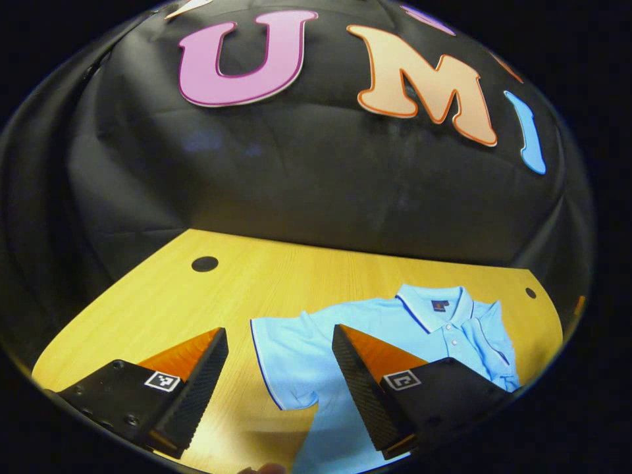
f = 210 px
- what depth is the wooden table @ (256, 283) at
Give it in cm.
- Somewhere near 31.3 cm.
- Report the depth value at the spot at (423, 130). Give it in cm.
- Looks like 29.7 cm.
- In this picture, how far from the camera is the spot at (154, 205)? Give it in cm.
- Around 37.9 cm.
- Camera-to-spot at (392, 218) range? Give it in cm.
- It's 39.4 cm away.
